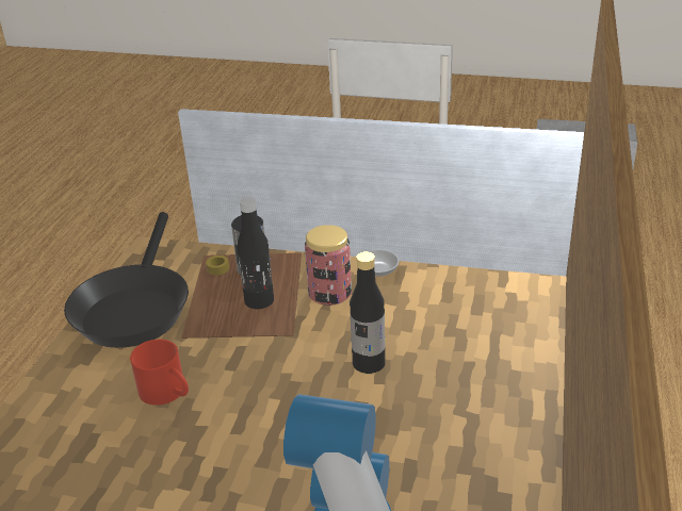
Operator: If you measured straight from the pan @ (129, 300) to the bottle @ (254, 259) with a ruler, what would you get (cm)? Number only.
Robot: 30
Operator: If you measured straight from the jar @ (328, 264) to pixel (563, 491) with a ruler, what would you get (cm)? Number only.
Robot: 61
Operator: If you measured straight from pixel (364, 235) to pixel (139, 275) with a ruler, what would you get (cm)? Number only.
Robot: 66
